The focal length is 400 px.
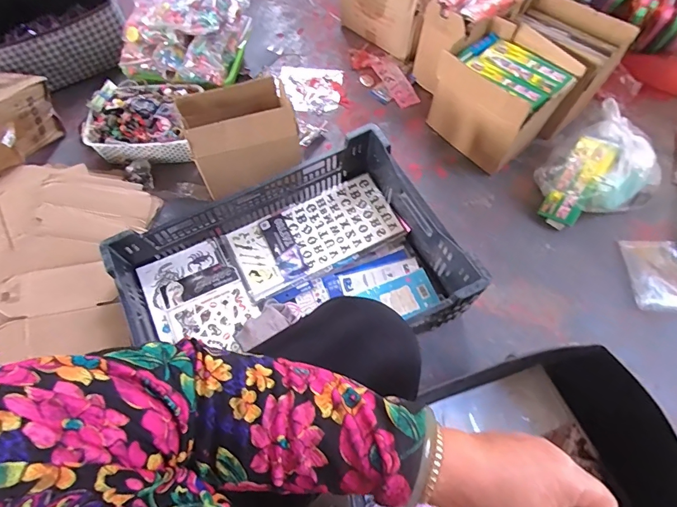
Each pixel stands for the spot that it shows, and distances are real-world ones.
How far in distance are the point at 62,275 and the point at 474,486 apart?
0.862 metres

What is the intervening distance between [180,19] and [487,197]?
0.849 meters

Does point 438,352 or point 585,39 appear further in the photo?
point 585,39

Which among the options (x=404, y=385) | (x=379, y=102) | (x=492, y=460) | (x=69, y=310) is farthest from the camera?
(x=379, y=102)

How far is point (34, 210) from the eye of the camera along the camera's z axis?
2.793ft

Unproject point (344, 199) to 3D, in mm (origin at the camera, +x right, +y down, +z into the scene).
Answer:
(10, -121, 915)

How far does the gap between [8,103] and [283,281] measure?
81.1 cm

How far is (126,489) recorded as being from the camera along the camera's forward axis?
0.202m

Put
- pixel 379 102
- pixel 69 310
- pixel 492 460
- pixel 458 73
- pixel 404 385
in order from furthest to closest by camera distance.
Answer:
pixel 379 102 > pixel 458 73 > pixel 69 310 > pixel 404 385 > pixel 492 460

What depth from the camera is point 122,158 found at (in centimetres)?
98.6

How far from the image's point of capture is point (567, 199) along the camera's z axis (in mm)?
933

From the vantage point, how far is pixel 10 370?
206 mm

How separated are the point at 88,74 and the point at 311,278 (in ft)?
3.154

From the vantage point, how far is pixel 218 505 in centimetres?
26.4

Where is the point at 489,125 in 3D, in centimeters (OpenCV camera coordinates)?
(32.1, -27.8, 91.8)

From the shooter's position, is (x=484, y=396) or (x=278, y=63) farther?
(x=278, y=63)

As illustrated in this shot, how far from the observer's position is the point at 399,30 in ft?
3.598

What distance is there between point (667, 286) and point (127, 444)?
1.035 metres

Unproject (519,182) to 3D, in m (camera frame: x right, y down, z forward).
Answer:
(0.428, -0.170, 1.027)

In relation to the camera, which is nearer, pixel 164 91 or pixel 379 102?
pixel 164 91

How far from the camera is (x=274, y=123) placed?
828mm

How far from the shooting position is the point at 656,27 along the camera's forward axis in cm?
99.0

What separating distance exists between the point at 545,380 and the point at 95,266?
2.965ft
